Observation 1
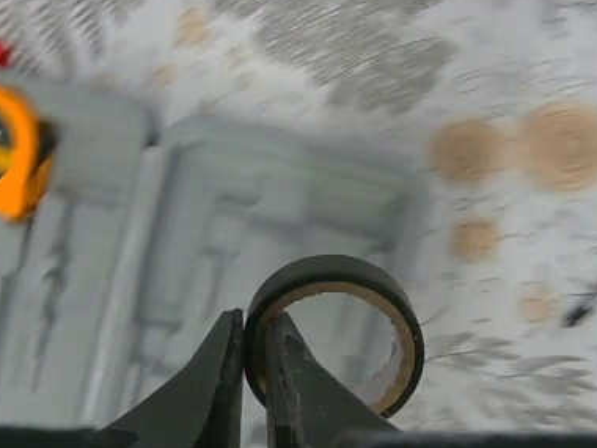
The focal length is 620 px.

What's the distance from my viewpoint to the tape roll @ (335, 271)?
It's about 0.137 m away.
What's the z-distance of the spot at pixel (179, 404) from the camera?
Depth: 0.086 m.
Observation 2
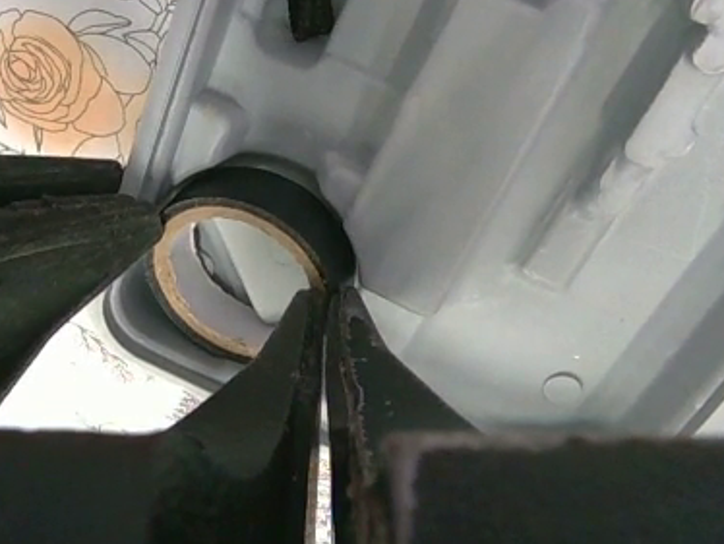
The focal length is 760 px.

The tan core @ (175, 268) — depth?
I'd estimate 0.156 m.
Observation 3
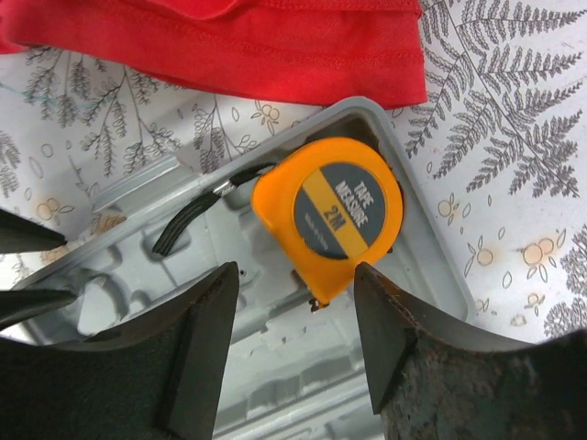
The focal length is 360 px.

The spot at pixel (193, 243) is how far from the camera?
Somewhere near 0.179 m.
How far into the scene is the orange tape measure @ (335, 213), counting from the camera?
The orange tape measure @ (335, 213) sits about 0.148 m away.
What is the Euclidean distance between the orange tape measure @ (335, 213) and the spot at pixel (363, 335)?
I get 0.049 m.
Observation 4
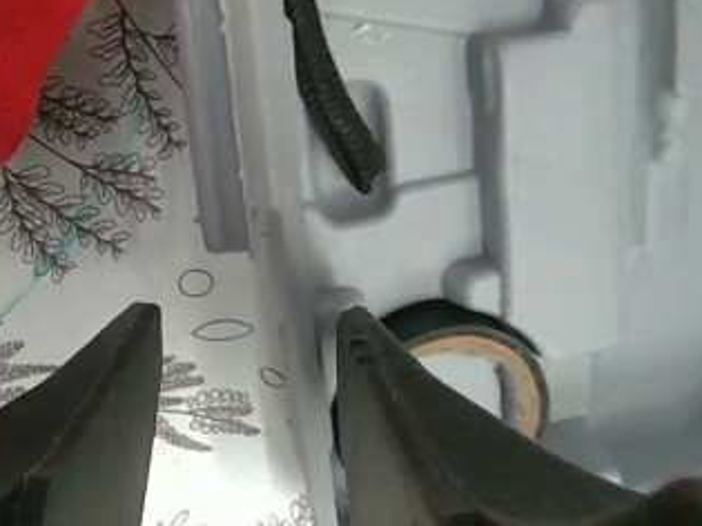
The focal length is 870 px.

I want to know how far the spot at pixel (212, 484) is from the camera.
That's 0.175 m.
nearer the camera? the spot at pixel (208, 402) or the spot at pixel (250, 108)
Going with the spot at pixel (250, 108).
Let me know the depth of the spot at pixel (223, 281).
It's about 0.161 m away.
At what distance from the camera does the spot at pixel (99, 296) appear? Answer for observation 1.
Its depth is about 0.284 m.
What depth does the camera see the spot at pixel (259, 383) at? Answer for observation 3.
Maybe 0.193 m.
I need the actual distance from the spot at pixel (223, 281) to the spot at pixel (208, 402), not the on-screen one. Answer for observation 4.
It comes to 0.025 m.
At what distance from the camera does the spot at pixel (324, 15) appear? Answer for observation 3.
The spot at pixel (324, 15) sits about 0.151 m away.
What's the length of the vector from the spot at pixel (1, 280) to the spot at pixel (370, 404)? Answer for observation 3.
They're about 0.212 m apart.
